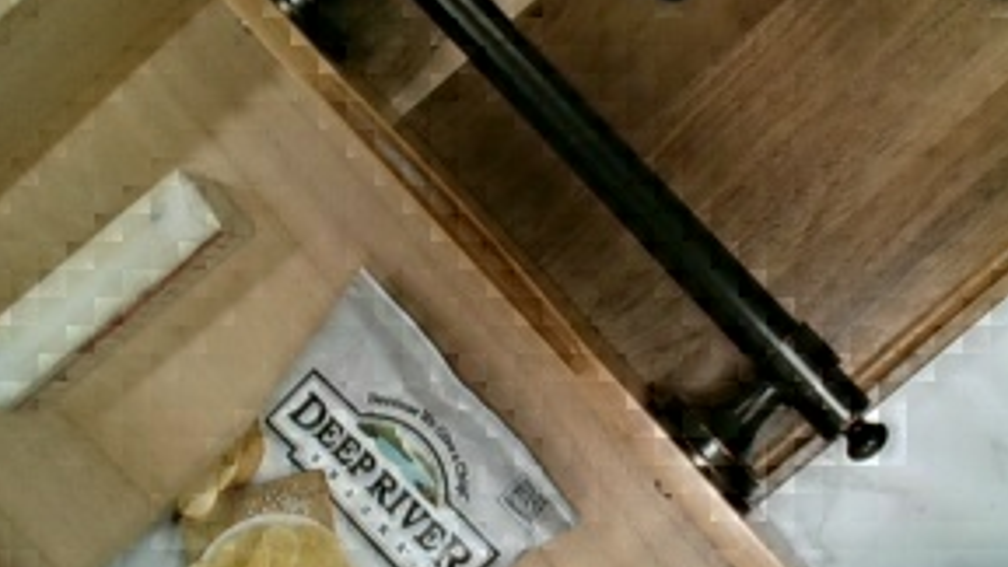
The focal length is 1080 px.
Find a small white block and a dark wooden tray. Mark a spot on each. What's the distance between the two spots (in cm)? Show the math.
Small white block: at (89, 285), depth: about 41.7 cm
Dark wooden tray: at (922, 113), depth: about 44.1 cm
Gap across the image: about 33.4 cm
Depth gap = 44.1 - 41.7 = 2.4 cm
Distance = sqrt(gap across the image^2 + depth gap^2) = sqrt(33.4^2 + 2.4^2) = 33.5 cm
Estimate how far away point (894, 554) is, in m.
0.443
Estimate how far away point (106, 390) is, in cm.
44.5
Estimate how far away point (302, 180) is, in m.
0.446
